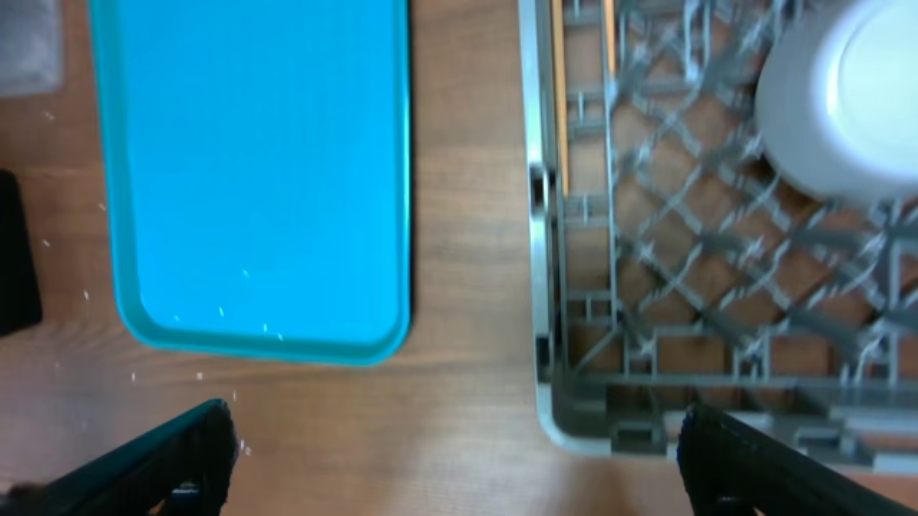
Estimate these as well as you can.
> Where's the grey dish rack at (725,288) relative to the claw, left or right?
right
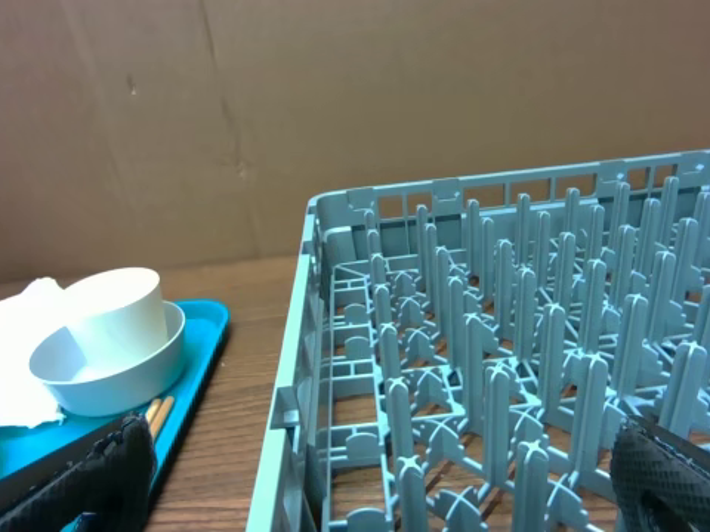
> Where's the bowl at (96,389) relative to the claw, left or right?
left
